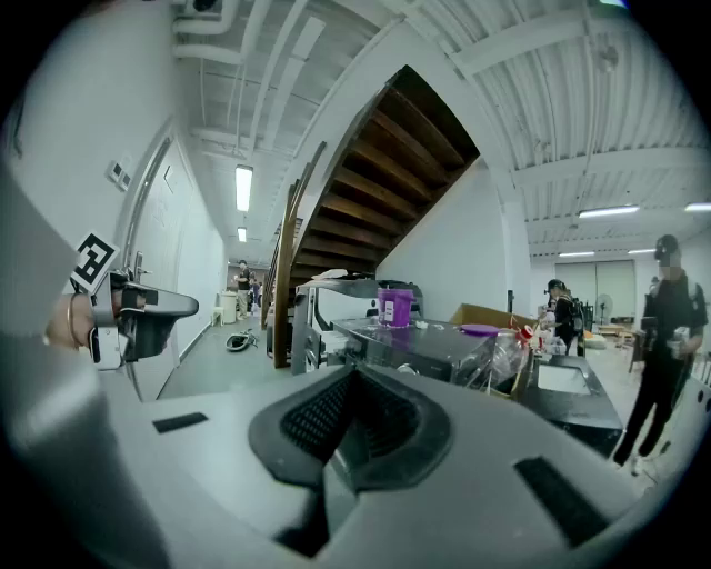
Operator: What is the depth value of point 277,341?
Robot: I'd estimate 1.85 meters.
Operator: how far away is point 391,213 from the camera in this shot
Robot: Around 1.90 meters.
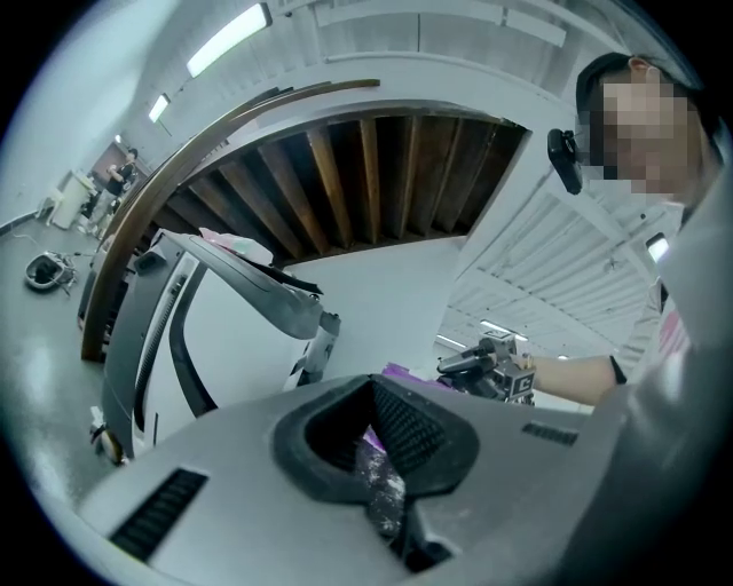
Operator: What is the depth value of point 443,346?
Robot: I'd estimate 5.14 meters.
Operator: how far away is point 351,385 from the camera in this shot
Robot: Around 0.09 meters.
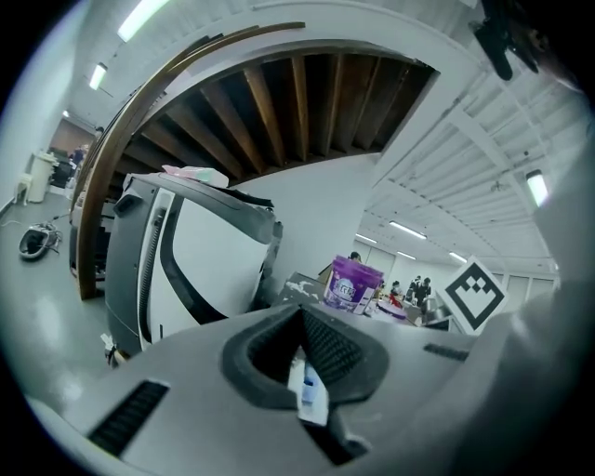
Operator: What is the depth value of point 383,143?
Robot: I'd estimate 1.46 meters.
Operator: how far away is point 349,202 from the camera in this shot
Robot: Around 1.63 meters.
